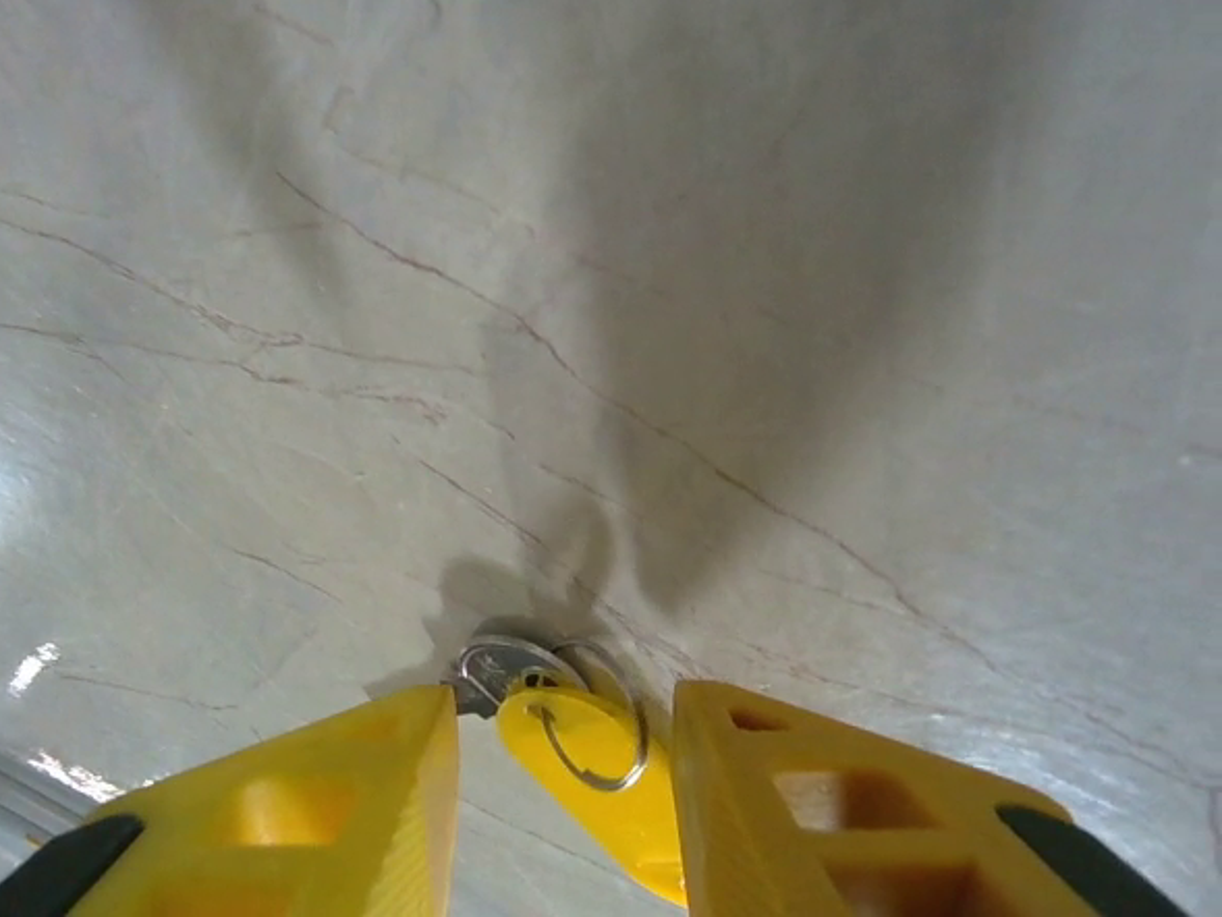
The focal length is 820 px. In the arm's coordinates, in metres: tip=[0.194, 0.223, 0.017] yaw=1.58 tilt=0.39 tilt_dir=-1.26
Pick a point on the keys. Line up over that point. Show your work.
Keys: at (602, 816)
Where the gripper would land: (585, 675)
Error right in the image ≈ 0.004 m
Error up in the image ≈ -0.027 m
Image right, in the arm's axes = (cos(yaw), sin(yaw)) = (cos(1.58), sin(1.58)) = (-0.009, 1.000)
Image up, in the arm's axes = (-sin(yaw), cos(yaw)) = (-1.000, -0.009)
Move = error right × image right + error up × image up = 0.004 × (-0.009, 1.000) + (-0.027) × (-1.000, -0.009) = (0.027, 0.004) m
Goal = tip + move = (0.194, 0.223) + (0.027, 0.004) = (0.221, 0.227) m
Distance to move = √(0.027² + 0.004²) = 0.027 m
Lined up already (within 0.02 m)? 0.027 ≥ 0.02, so no
